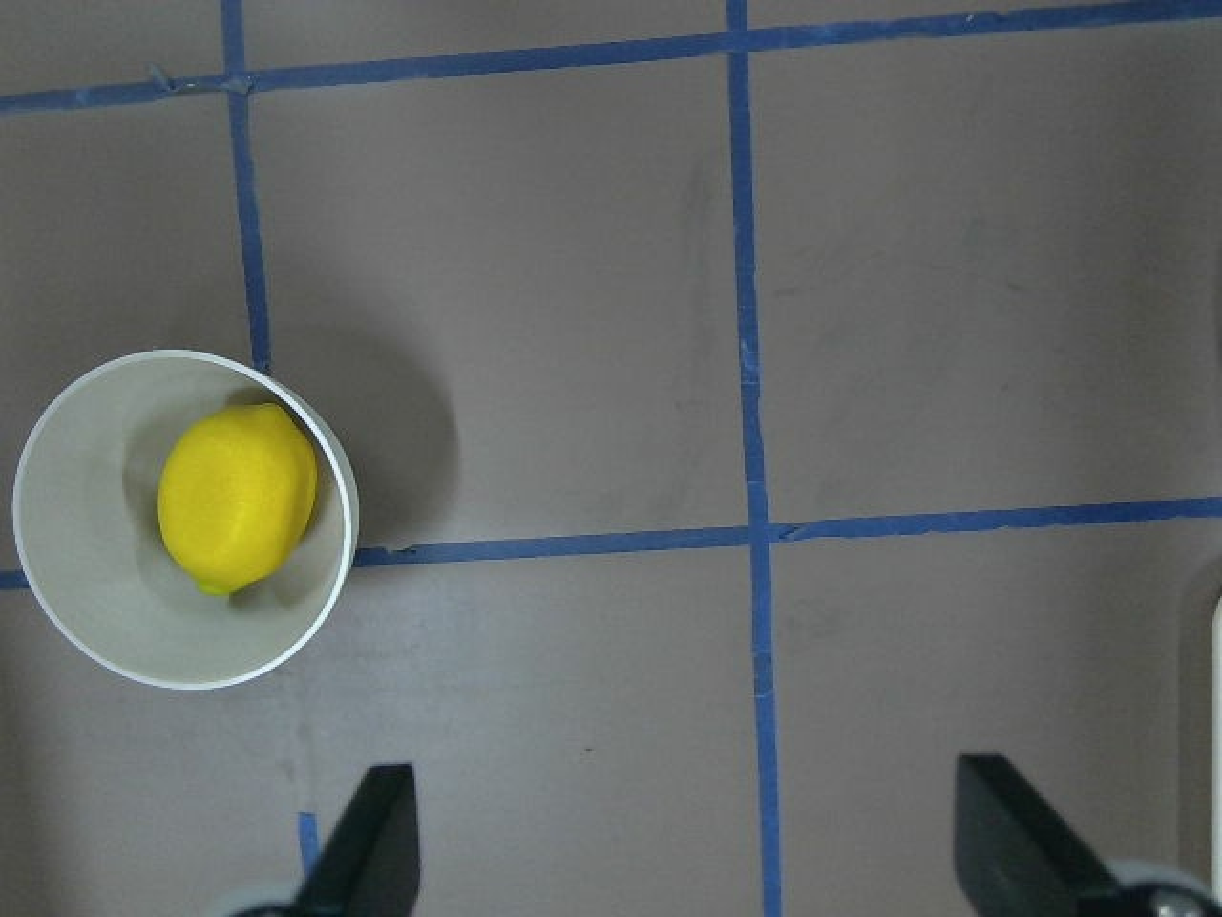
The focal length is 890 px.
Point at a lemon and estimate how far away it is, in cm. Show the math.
Location: (237, 495)
Edges: (181, 437), (293, 549)
Size in the image = √((293 − 181)² + (549 − 437)²) = 158 px
True size ≈ 7.2 cm
Distance = focal length × true size ÷ size in the image = 890 × 7.2 ÷ 158 = 40.6 cm
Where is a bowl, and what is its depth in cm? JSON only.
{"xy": [115, 619], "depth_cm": 41.3}
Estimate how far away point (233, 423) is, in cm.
40.8
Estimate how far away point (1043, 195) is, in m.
0.428
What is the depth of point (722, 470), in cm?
44.9
